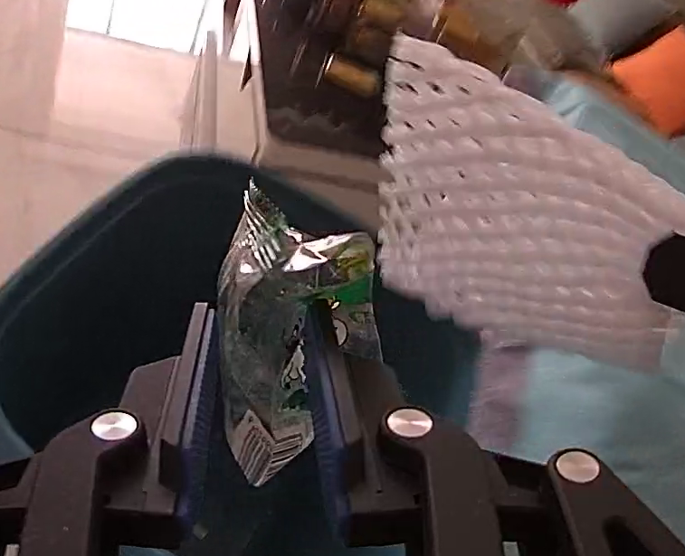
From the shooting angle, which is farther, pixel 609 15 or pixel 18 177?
pixel 609 15

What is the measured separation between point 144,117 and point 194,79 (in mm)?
308

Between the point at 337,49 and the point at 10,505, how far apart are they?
3.798ft

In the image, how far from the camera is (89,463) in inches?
2.59

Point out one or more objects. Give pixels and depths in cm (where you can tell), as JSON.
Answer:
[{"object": "teal bin", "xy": [71, 317]}, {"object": "green-and-silver wrapper", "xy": [298, 317], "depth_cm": 11.2}]

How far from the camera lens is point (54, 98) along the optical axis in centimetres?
132.8

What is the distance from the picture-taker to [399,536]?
71 mm

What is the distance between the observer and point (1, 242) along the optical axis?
0.98m

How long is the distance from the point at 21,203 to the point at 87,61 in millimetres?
671

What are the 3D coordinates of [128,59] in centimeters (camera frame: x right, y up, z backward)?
(-67.4, 68.7, -157.0)

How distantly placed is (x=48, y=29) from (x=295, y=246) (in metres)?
1.89

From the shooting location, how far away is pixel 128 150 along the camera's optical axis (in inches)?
51.74

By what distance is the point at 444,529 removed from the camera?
0.203 ft

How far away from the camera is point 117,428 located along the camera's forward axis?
0.07m

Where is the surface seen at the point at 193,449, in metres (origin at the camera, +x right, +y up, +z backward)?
(-0.020, -0.025, -0.075)

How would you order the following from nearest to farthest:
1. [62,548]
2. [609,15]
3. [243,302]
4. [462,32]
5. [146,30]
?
1. [62,548]
2. [243,302]
3. [462,32]
4. [146,30]
5. [609,15]

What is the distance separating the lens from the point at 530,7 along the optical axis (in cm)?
215.3

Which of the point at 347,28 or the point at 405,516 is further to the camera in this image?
the point at 347,28
